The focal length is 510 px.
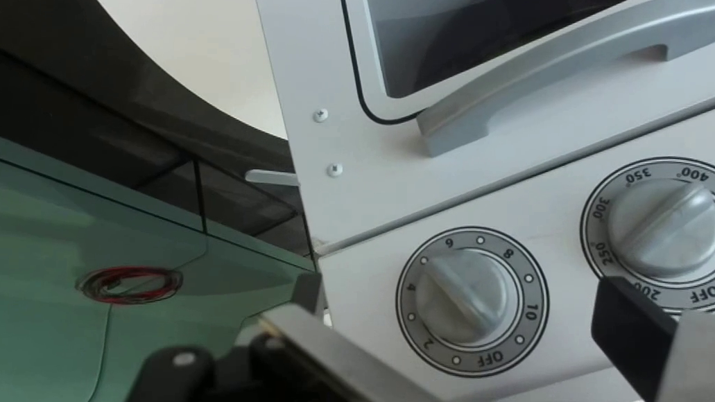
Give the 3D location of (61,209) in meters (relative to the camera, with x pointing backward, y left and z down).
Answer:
(-1.365, 0.787, 0.024)

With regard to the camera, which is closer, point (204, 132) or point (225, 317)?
point (204, 132)

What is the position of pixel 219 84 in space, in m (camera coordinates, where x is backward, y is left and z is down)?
(-0.672, 0.179, -0.151)

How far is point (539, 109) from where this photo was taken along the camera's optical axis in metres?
0.215

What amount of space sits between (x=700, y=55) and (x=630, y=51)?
0.103 feet

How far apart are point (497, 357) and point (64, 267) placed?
173.6 cm

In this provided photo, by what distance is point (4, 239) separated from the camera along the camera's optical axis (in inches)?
55.35

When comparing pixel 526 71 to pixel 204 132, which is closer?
pixel 526 71

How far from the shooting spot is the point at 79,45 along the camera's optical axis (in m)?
1.416

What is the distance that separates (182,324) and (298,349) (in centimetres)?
228.3

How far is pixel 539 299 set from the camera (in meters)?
0.188

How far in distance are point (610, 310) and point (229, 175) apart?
81.96 inches

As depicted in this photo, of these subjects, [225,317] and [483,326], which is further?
[225,317]

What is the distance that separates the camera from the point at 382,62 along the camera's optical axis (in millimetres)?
270

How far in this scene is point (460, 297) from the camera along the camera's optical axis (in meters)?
0.186

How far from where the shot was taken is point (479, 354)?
0.188m

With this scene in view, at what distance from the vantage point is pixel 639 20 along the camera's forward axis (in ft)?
0.607
